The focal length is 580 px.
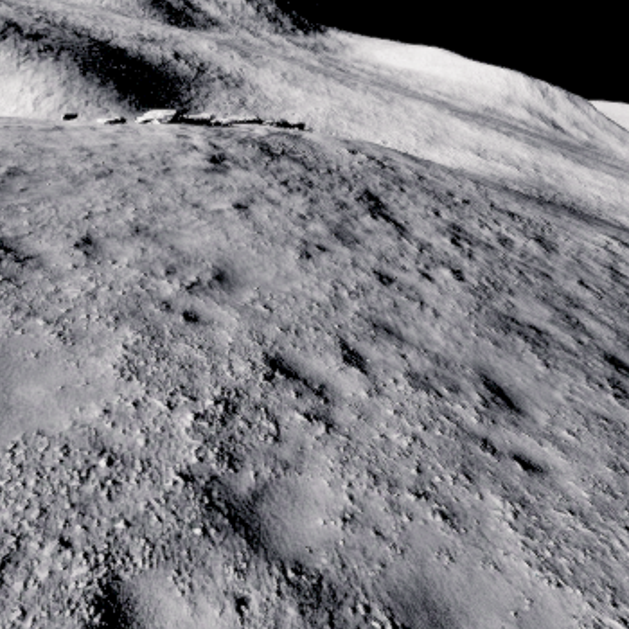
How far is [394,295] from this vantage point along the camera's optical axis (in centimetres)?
951

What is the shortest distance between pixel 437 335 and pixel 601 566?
3.96 m

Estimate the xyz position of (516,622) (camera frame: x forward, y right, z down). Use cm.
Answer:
(436, 145, 213)

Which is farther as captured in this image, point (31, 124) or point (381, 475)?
point (31, 124)

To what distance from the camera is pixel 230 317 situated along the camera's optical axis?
748 centimetres

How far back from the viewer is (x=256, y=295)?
8224mm

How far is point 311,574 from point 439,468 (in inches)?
72.5

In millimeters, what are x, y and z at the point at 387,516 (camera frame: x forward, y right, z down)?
(5002, 622, 1605)

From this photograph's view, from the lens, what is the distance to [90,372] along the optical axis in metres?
5.82

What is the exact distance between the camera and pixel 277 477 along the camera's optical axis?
16.8ft

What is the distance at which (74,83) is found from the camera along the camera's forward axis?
74.0 metres

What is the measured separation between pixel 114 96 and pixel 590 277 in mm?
75943

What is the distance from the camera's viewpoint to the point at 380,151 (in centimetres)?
2627

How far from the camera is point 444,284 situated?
10.6 metres

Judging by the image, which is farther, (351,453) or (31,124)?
(31,124)

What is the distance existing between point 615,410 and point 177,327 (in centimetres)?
576

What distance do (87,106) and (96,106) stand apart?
110cm

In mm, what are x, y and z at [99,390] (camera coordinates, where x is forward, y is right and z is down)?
(5616, -1901, 632)

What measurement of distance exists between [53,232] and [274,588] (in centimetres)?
628

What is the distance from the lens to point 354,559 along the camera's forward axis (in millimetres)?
4543

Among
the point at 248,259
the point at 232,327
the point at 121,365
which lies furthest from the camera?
the point at 248,259

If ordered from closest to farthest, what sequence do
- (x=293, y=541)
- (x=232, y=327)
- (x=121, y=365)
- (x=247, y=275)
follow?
(x=293, y=541), (x=121, y=365), (x=232, y=327), (x=247, y=275)

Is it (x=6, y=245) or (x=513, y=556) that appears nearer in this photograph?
(x=513, y=556)
